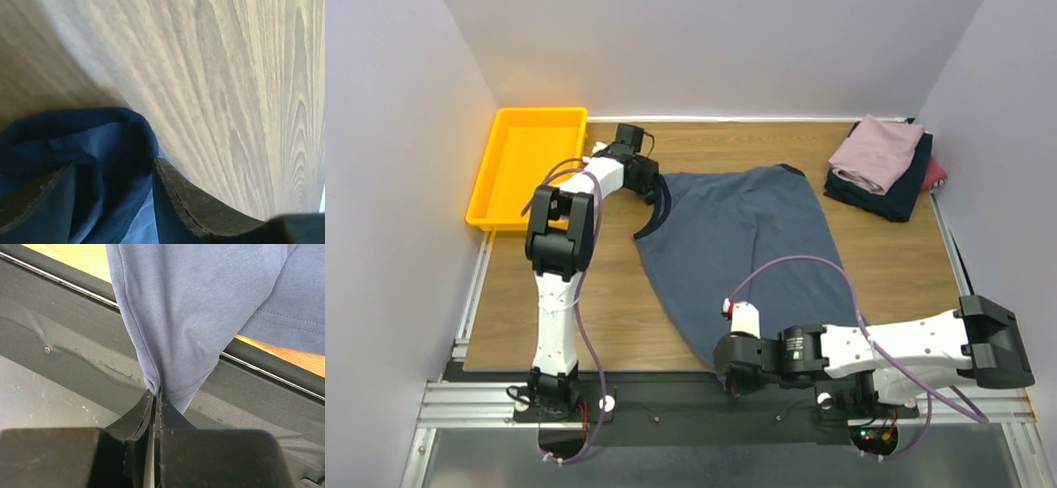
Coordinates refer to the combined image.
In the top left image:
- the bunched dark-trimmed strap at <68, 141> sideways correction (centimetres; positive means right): -1.9
